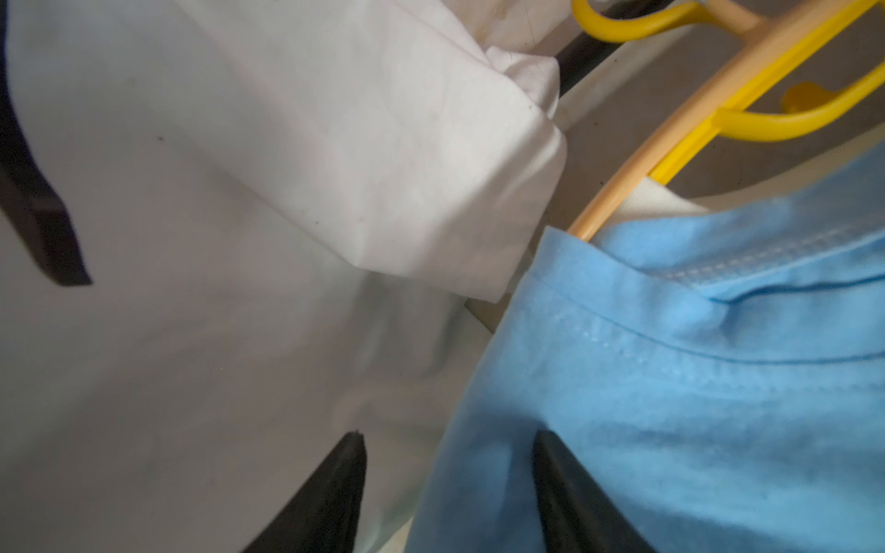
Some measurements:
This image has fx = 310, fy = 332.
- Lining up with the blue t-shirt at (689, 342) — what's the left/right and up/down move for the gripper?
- 6.1 cm right, then 3.8 cm up.
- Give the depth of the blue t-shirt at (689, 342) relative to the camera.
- About 7.8 cm.
